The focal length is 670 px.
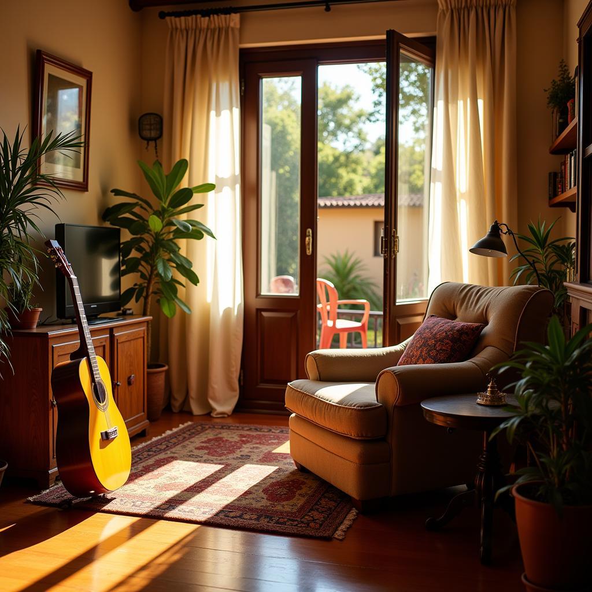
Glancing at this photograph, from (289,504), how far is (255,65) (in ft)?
10.8

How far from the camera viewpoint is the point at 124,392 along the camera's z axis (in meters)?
4.02

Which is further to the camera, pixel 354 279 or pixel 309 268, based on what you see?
pixel 354 279

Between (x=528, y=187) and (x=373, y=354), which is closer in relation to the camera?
(x=373, y=354)

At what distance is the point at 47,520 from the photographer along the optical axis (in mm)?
2852

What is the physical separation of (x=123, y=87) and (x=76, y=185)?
109 centimetres

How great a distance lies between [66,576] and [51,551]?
241 millimetres

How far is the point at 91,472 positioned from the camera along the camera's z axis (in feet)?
9.46

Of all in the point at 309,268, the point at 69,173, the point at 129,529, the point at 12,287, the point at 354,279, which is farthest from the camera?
the point at 354,279

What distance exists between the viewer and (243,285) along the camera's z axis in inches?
197

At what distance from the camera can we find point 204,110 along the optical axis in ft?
16.1

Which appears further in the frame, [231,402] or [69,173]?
[231,402]

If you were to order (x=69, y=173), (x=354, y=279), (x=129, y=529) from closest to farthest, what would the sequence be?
(x=129, y=529)
(x=69, y=173)
(x=354, y=279)

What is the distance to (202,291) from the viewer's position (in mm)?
4934

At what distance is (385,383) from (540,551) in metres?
1.04

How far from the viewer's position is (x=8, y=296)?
327 cm

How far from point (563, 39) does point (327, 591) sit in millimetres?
3813

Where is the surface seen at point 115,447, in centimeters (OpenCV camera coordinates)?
(-83, 70, 308)

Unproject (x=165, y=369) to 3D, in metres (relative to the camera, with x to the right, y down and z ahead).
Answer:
(-0.91, 0.51, 4.66)

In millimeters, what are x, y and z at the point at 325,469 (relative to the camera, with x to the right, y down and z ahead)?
(139, 823, 3176)

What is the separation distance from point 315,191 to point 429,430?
234 centimetres

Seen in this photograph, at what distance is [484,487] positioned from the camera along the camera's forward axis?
254 cm

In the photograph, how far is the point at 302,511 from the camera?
294cm
